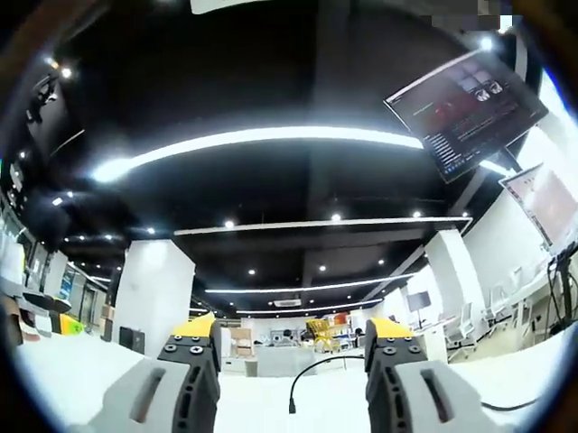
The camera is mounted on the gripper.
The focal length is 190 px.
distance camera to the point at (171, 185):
2524 millimeters.
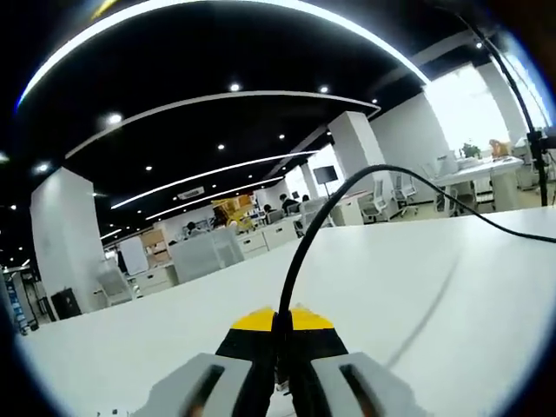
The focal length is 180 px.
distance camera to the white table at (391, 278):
225 millimeters.
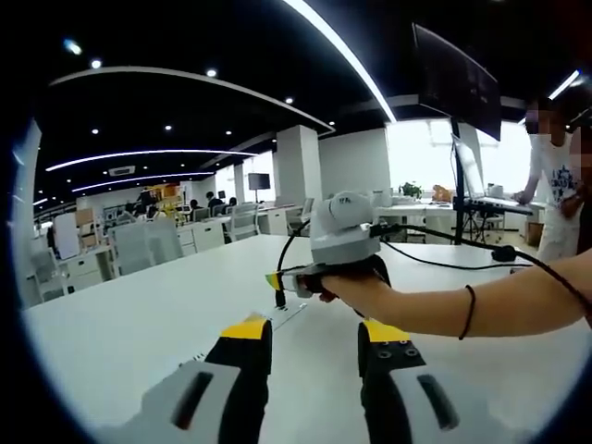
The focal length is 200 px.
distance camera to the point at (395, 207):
2062 millimeters.
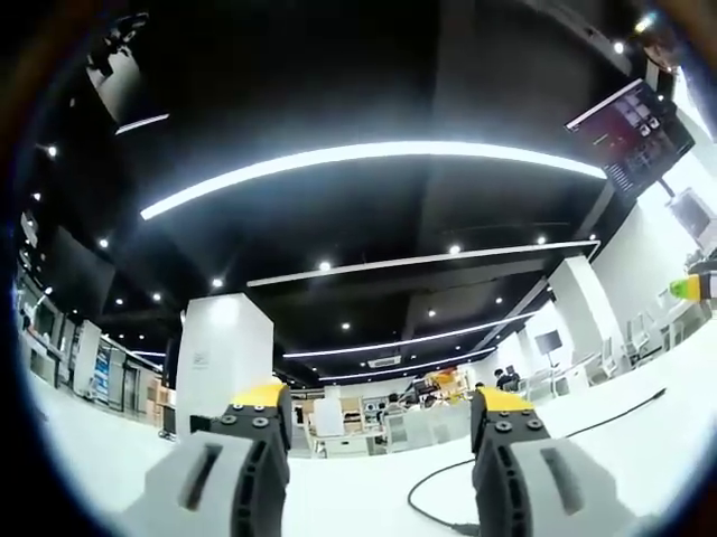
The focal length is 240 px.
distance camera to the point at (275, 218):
2537 millimeters.
